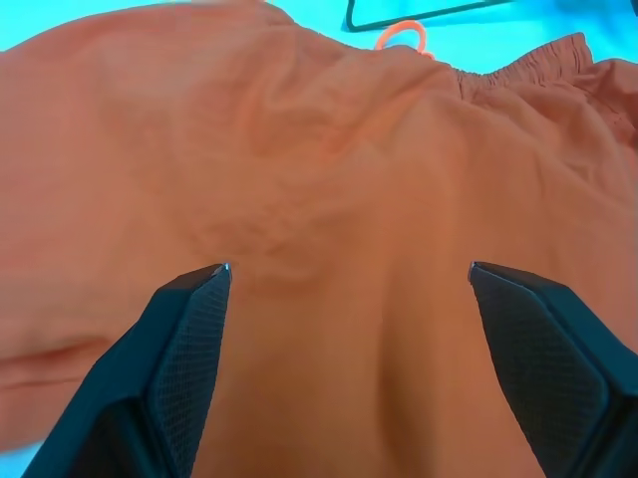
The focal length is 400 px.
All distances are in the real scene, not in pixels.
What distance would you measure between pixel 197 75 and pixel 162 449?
177mm

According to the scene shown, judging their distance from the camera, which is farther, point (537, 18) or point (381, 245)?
point (537, 18)

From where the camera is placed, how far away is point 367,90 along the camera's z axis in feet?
0.667

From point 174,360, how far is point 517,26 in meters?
0.351

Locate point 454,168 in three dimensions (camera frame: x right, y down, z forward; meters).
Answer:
(0.062, -0.033, 0.187)

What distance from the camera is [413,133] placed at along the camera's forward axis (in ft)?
0.625

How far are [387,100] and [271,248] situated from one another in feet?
0.343

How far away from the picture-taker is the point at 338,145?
0.622 feet

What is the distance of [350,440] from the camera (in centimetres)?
12.7

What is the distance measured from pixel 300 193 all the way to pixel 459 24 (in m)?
0.228

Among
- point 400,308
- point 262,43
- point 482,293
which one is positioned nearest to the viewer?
point 482,293

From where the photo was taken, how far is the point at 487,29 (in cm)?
30.1

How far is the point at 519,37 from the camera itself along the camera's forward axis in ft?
0.977

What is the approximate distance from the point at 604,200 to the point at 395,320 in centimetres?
13.0

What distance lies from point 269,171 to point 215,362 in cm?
10.7

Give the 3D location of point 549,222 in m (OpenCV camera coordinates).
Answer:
(0.105, -0.007, 0.181)

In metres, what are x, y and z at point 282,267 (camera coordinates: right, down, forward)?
(-0.016, 0.011, 0.157)

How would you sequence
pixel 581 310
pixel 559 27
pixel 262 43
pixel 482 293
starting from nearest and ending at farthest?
pixel 581 310, pixel 482 293, pixel 262 43, pixel 559 27

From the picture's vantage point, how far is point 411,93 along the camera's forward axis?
212mm

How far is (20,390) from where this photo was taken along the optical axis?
132mm

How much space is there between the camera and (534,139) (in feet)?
0.663

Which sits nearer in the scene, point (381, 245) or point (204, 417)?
point (204, 417)

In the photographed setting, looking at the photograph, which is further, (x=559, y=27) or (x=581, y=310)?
(x=559, y=27)
